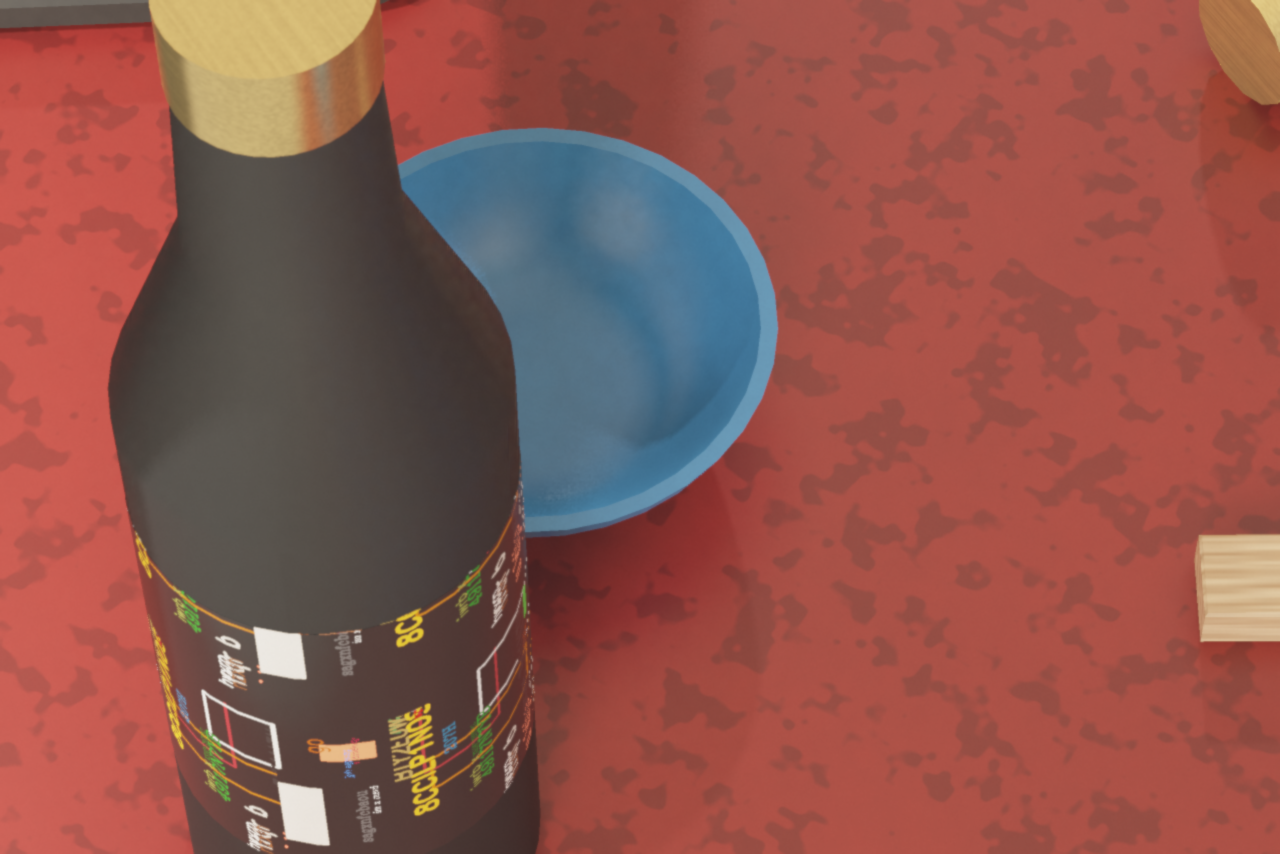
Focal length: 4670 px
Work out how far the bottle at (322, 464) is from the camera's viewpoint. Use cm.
66.2
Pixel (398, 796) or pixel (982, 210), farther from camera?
pixel (982, 210)
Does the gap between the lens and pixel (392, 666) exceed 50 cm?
yes
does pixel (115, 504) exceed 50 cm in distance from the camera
yes
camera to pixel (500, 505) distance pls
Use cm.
69.4
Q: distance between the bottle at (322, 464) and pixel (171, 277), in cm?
3.4
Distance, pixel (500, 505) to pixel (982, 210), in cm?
20.4
